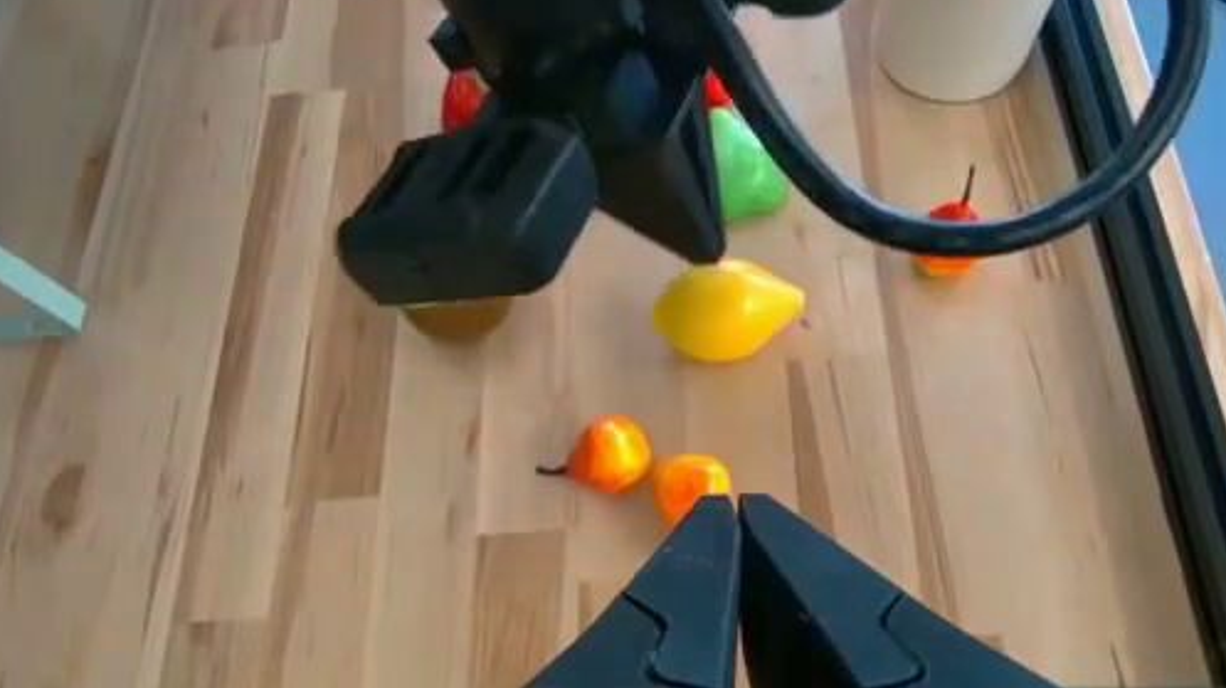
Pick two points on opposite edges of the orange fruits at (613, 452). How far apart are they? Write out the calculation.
Actual size: about 3.2 cm
Opposite edges: (582, 483), (641, 426)
Apparent size = sqrt((641 - 582)^2 + (483 - 426)^2) = 82 px
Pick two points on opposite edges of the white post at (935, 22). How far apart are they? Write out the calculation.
Actual size: about 7.1 cm
Opposite edges: (876, 22), (1042, 22)
Apparent size = 1042 - 876 = 166 px
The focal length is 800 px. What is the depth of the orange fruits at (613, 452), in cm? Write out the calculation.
Depth = focal length * actual size / apparent size = 800 * 3.2 / 82 = 31.2 cm
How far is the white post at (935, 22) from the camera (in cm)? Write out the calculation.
Depth = focal length * actual size / apparent size = 800 * 7.1 / 166 = 34.2 cm
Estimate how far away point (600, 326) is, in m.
0.362
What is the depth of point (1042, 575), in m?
0.302
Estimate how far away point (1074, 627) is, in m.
0.294
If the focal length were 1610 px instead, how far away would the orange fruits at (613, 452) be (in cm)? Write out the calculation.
Depth = focal length * actual size / apparent size = 1610 * 3.2 / 82 = 62.8 cm
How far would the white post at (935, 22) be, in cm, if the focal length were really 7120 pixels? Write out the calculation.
Depth = focal length * actual size / apparent size = 7120 * 7.1 / 166 = 304.5 cm
